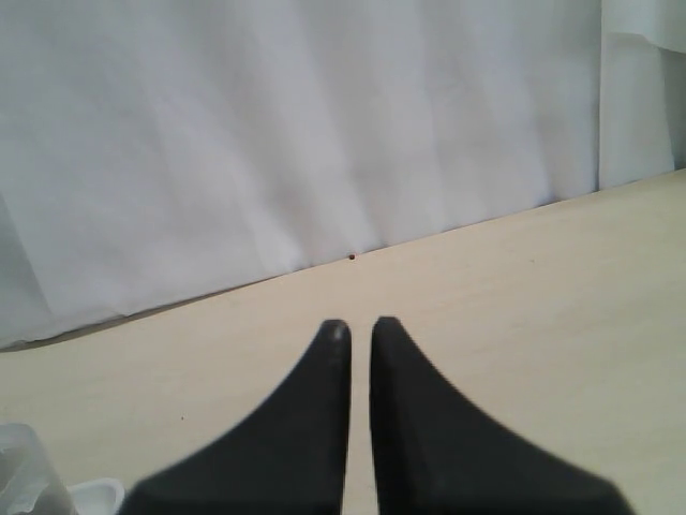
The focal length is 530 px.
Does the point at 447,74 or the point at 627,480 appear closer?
the point at 627,480

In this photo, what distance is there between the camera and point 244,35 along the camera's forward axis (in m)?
0.60

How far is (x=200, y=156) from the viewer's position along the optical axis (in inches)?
25.98

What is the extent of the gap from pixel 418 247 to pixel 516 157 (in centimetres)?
17.4

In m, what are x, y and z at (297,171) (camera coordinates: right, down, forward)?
(-0.057, -0.083, 0.680)

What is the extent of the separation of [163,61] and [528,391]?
513 mm

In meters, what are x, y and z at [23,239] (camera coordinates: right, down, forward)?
(-0.401, 0.005, 0.671)

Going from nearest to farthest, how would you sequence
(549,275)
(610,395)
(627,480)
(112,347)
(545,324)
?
(627,480) → (610,395) → (545,324) → (549,275) → (112,347)

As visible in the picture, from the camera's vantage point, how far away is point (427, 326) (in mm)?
542

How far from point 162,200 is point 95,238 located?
10.2cm

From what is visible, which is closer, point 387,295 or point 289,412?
point 289,412

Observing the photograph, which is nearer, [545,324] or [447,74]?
[545,324]

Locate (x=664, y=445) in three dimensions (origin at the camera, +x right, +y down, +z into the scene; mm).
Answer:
(213, 139, 352)

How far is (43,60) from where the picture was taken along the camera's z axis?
59.6 centimetres

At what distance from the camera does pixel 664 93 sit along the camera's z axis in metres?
0.67

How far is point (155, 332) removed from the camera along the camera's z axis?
684mm

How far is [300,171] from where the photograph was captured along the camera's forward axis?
2.231ft

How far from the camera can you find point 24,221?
663 mm

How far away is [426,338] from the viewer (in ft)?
1.72

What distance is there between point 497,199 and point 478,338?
0.912 ft

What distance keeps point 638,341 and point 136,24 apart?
59.1 cm

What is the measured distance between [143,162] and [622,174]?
0.63 meters

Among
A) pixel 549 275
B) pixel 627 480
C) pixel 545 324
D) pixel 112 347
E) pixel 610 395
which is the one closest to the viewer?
pixel 627 480
